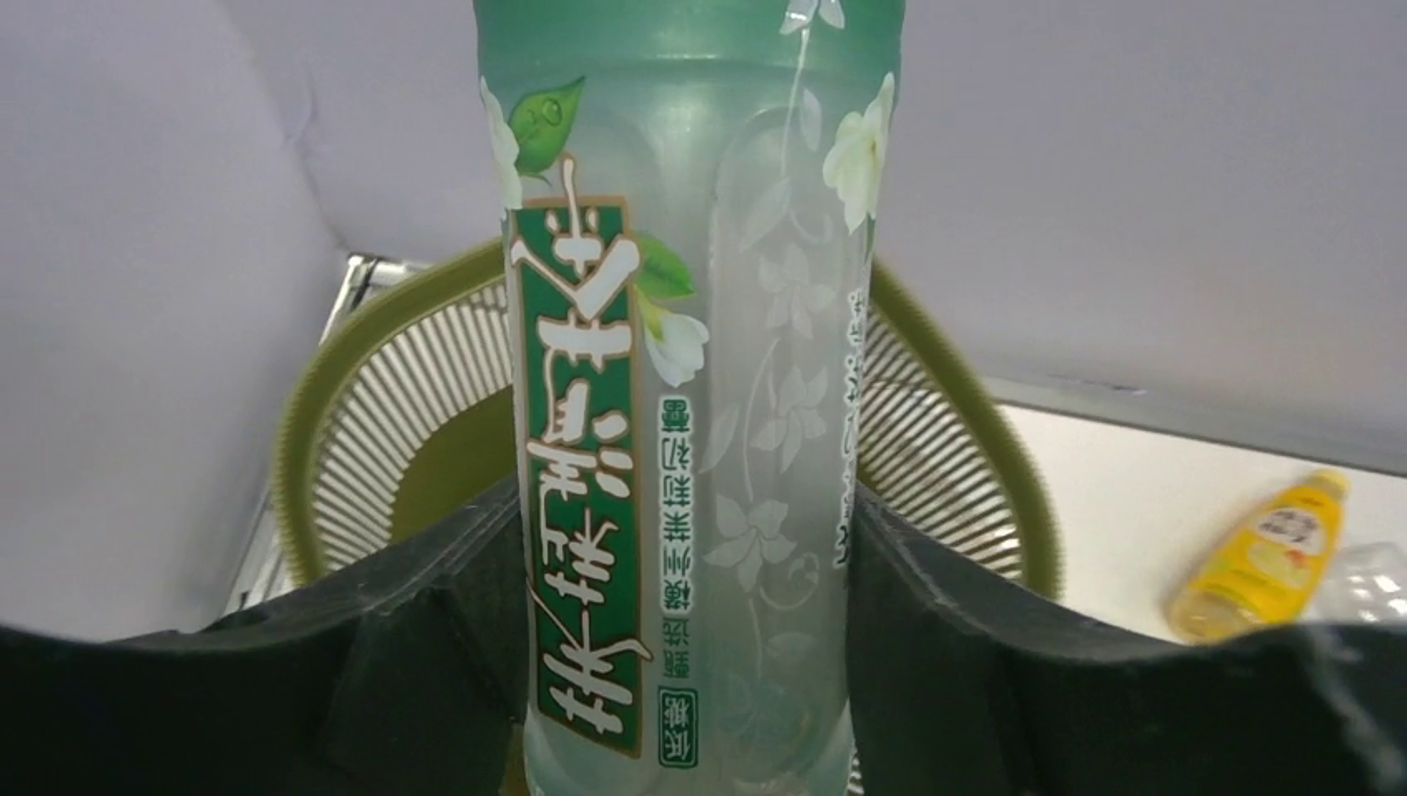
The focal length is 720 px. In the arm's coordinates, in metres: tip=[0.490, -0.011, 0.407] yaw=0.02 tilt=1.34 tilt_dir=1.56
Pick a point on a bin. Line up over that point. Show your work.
Bin: at (981, 438)
Going straight down, the gripper lands at: (690, 485)
Error right in the picture ~ 0.128 m
Error up in the picture ~ 0.064 m
Picture right, in the arm's axes = (cos(yaw), sin(yaw)) = (cos(0.02), sin(0.02)) = (1.000, 0.020)
Picture up, in the arm's axes = (-sin(yaw), cos(yaw)) = (-0.020, 1.000)
Move = error right * picture right + error up * picture up = 0.128 * (1.000, 0.020) + 0.064 * (-0.020, 1.000) = (0.127, 0.067) m
Goal = tip + move = (0.490, -0.011) + (0.127, 0.067) = (0.617, 0.056) m
Distance to move = sqrt(0.127**2 + 0.067**2) = 0.144 m
Lined up to begin with (within 0.02 m)? 0.144 >= 0.02, so no
